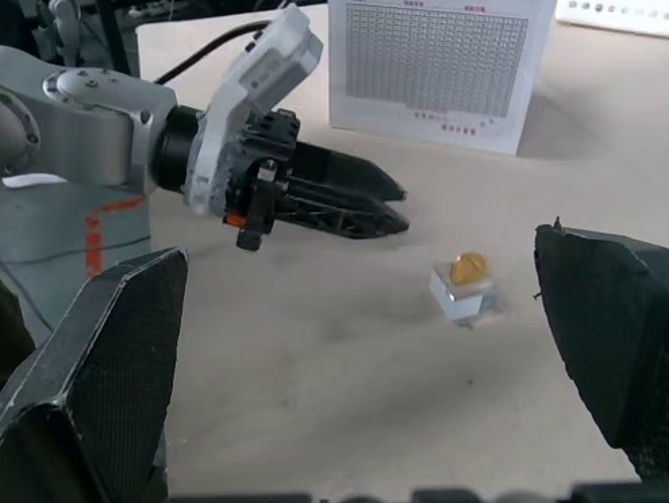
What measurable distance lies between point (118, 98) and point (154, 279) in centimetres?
21.3

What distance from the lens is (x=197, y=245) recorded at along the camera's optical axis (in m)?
0.357

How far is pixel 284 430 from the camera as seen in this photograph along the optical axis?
0.268 m

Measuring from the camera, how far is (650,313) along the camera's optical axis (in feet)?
0.232

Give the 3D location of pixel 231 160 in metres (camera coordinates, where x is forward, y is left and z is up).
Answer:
(0.273, 0.054, 0.048)

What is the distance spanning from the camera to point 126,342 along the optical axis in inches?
2.86

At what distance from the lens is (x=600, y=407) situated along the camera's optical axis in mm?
82

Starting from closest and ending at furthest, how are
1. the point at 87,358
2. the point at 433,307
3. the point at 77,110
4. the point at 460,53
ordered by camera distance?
the point at 87,358 → the point at 77,110 → the point at 433,307 → the point at 460,53

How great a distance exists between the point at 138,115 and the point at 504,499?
262 mm

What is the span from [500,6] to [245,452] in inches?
13.07

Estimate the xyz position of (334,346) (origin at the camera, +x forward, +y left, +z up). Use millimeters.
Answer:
(302, 0, -53)

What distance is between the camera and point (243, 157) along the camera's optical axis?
276mm

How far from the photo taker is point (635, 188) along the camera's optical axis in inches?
16.22

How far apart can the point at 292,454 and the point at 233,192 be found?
0.445 ft

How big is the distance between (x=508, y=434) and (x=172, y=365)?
0.731 ft

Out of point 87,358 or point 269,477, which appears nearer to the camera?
point 87,358

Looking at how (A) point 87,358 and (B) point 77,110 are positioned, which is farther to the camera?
(B) point 77,110

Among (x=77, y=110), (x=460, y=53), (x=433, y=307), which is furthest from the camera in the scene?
(x=460, y=53)

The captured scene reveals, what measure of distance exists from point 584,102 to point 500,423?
354 mm

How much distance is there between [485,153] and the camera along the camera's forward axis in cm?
44.2

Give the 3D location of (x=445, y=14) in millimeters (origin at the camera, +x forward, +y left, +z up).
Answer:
(386, -81, 174)

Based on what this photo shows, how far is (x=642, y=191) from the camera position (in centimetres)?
40.9
